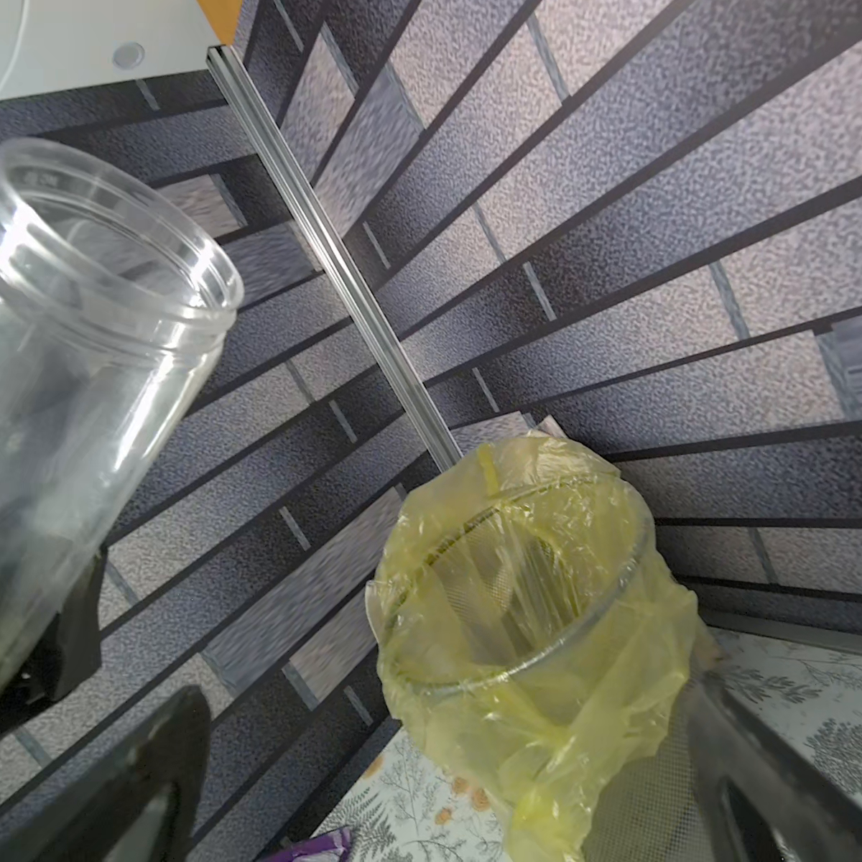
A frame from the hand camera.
Operator: Suppose the tall narrow jar doesn't move. Would the yellow bag at (537, 623) have to travel farther from the camera or closer to the camera to reach it?
Robot: Closer
Operator: Considering only the image's vertical axis, to reach the yellow bag at (537, 623), which way does the tall narrow jar need to move?
Robot: Down
Operator: Going by the photo, to move the tall narrow jar to where the yellow bag at (537, 623) is, would you go right or left?
Robot: Right
